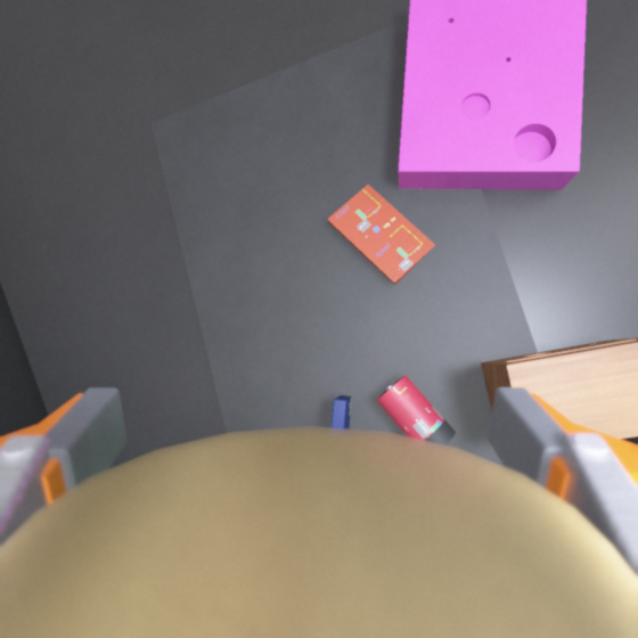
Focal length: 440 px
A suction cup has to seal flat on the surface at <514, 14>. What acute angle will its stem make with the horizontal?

~90 degrees

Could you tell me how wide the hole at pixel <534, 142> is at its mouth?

~32 mm

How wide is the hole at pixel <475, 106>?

~23 mm

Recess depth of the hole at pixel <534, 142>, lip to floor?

~14 mm

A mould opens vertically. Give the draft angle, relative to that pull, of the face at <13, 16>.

~90 degrees

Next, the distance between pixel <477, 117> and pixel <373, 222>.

~118 mm

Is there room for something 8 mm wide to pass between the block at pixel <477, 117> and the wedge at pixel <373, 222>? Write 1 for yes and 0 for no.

1

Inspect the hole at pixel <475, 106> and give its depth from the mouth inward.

~5 mm

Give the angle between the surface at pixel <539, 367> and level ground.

~0 degrees

